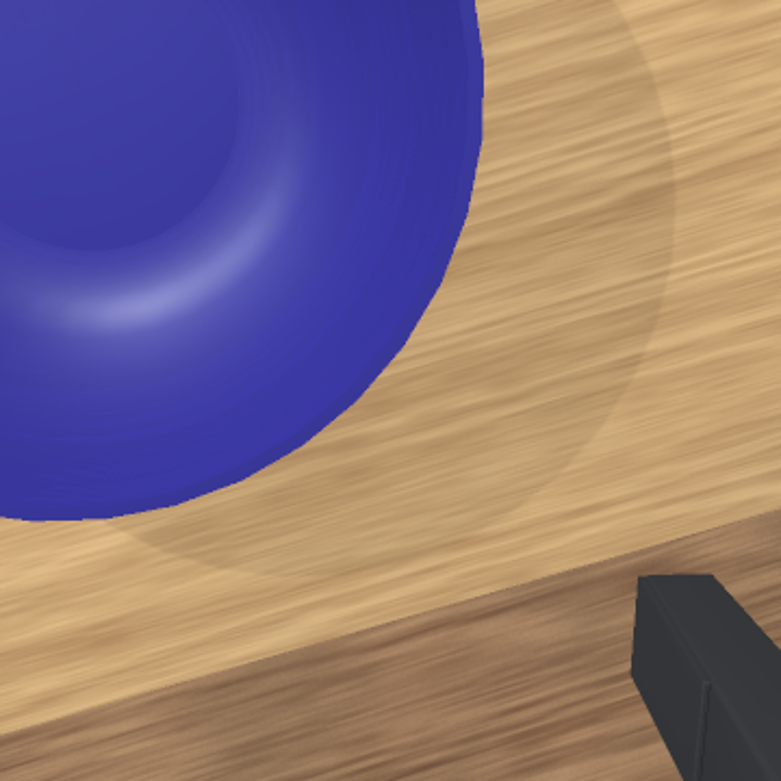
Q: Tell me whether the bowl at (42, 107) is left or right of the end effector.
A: left
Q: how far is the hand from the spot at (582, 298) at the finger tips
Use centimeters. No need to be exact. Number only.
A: 15
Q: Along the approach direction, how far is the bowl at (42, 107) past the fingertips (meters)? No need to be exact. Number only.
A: 0.12
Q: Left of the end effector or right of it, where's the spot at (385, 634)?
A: right
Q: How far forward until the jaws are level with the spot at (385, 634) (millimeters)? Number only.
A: 125
